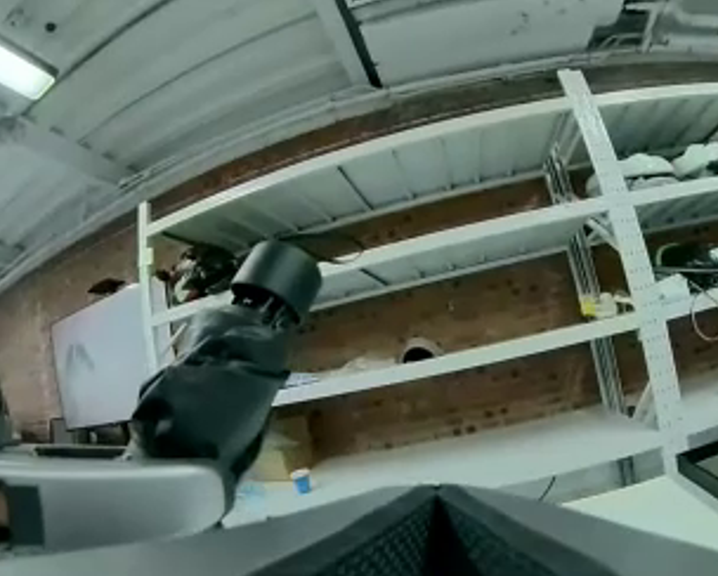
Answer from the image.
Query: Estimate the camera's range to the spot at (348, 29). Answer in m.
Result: 1.67 meters or so.
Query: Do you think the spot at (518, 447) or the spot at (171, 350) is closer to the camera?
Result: The spot at (518, 447) is in front.
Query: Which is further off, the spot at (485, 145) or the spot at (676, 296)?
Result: The spot at (485, 145) is deeper.
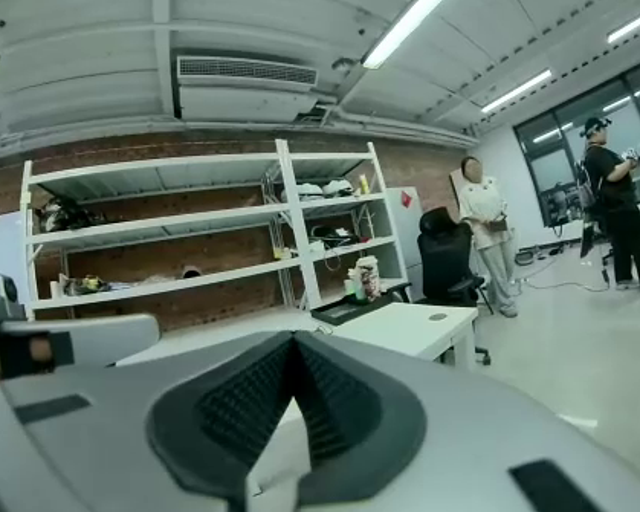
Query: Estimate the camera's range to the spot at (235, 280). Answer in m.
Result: 2.08 meters or so.
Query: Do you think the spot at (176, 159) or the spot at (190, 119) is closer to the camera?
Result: The spot at (176, 159) is in front.
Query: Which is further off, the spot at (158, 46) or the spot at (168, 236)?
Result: The spot at (168, 236) is deeper.
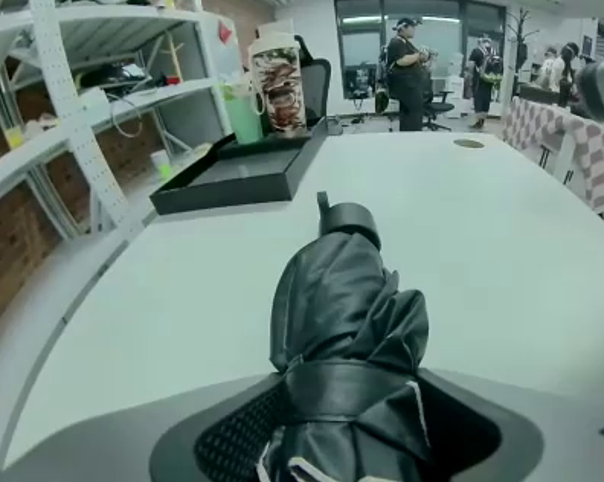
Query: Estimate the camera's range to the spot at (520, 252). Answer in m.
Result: 0.14 meters or so.
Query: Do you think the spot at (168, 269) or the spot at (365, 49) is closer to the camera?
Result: The spot at (168, 269) is in front.
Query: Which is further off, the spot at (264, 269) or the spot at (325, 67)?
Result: The spot at (325, 67) is deeper.
